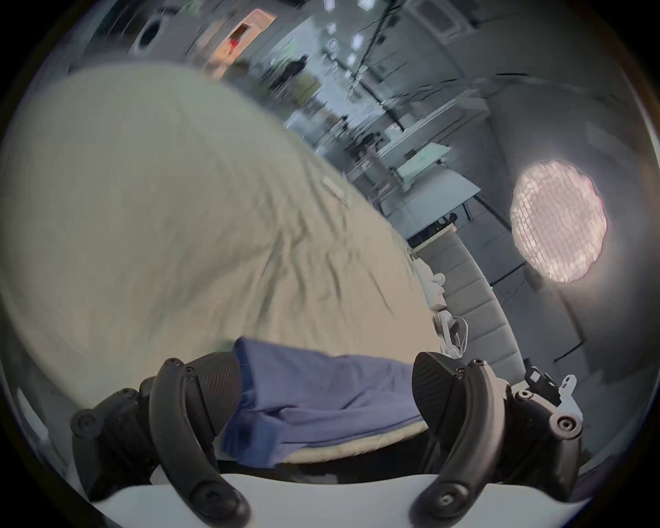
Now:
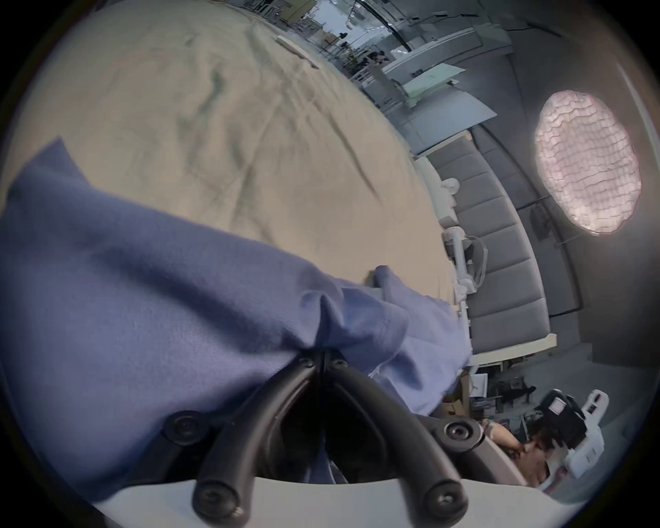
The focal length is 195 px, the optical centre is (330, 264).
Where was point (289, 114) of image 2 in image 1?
[362, 284]
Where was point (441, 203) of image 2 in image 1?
[432, 295]
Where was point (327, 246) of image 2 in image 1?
[384, 348]
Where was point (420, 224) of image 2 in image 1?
[417, 320]
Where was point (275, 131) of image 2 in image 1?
[363, 300]
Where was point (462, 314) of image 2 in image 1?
hidden
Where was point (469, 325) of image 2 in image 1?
hidden
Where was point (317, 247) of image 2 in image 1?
[382, 349]
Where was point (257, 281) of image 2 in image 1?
[376, 363]
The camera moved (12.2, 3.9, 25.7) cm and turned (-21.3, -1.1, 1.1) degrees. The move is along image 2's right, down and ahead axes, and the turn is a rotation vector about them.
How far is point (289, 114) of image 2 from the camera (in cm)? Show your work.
In image 1: (362, 284)
Lens distortion: too large to triangulate
Depth by eye ≈ 16.1 cm
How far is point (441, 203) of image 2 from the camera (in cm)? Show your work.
In image 1: (432, 295)
Lens distortion: too large to triangulate
Depth by eye ≈ 63.6 cm
